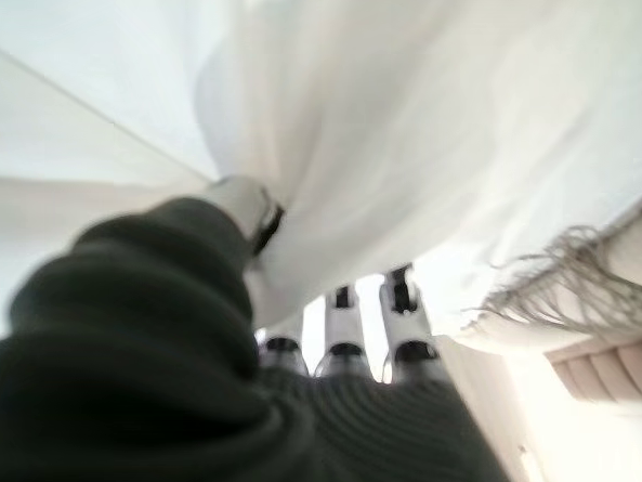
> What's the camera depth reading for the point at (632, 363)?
48.6 inches
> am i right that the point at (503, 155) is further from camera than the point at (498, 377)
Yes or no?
no
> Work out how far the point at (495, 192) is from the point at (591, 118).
4.8 inches
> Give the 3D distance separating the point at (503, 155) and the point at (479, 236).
9.2 inches
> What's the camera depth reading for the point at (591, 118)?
13.9 inches
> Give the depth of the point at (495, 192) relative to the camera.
17.8 inches
